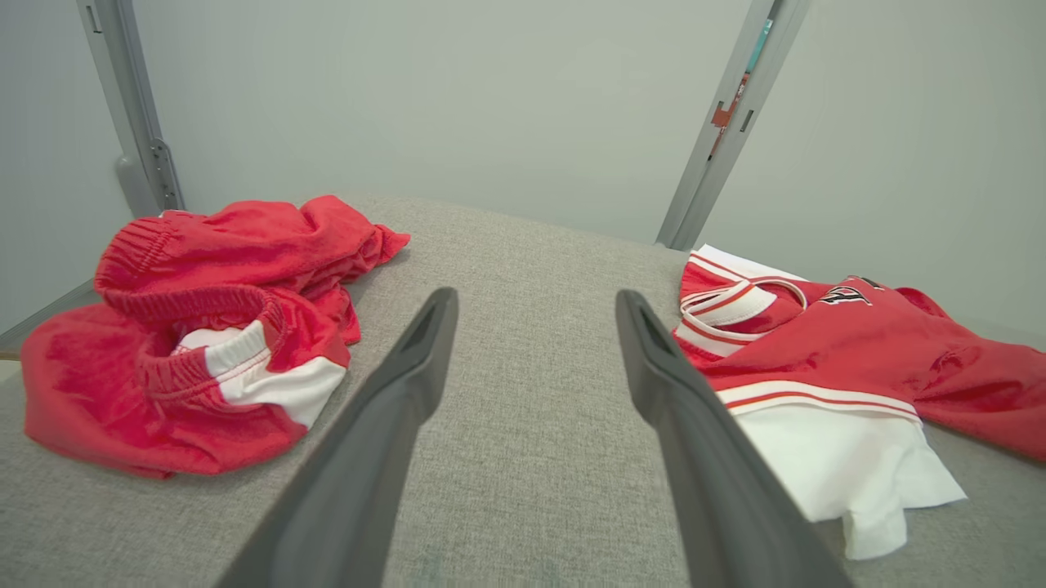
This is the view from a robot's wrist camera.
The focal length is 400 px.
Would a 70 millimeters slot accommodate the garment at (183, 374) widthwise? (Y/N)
N

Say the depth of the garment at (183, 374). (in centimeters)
15.0 centimeters

